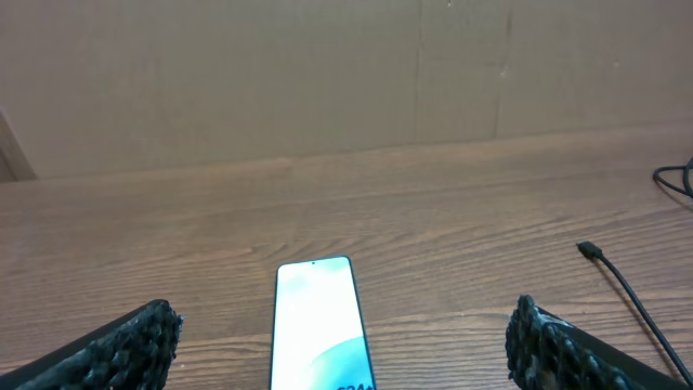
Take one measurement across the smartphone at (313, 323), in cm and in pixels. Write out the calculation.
Actual size ≈ 7.4 cm
Opposite edges: (274, 323), (362, 323)
Size in the image = 362 - 274 = 88 px
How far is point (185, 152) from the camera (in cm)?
61.5
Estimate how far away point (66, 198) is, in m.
0.545
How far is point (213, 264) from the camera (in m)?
0.384
